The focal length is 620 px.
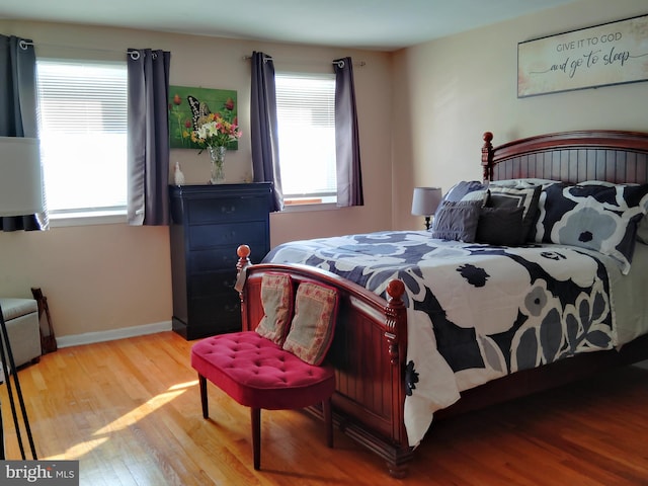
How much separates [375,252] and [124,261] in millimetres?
2389

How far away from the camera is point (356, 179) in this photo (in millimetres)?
5695

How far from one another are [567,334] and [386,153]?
129 inches

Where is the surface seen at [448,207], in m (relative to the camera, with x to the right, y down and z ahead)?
(0.79, -0.23, 3.94)

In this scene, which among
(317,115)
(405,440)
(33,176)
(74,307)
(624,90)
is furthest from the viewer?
(317,115)

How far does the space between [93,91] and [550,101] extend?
3365 millimetres

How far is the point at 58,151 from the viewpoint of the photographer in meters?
4.57

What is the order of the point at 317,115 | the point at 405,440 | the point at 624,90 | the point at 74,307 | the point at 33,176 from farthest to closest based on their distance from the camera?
1. the point at 317,115
2. the point at 74,307
3. the point at 624,90
4. the point at 405,440
5. the point at 33,176

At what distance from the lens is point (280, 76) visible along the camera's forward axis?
5406mm

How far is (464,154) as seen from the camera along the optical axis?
203 inches

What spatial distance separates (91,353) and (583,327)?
10.8 ft

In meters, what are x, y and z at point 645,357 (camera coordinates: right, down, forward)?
(1.84, 0.66, 3.53)

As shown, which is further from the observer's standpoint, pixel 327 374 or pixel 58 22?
pixel 58 22

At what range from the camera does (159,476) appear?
263cm

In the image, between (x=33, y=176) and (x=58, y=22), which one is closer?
(x=33, y=176)

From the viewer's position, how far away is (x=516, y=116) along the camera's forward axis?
4656 mm

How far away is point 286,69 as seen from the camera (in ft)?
17.7

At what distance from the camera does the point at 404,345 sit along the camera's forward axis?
8.40 feet

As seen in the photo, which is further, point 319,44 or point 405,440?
point 319,44

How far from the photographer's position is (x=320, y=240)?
12.7 feet

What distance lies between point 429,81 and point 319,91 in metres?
0.99

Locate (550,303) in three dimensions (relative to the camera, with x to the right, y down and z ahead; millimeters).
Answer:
(1102, 293, 3008)

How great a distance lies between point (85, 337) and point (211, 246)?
3.88 ft
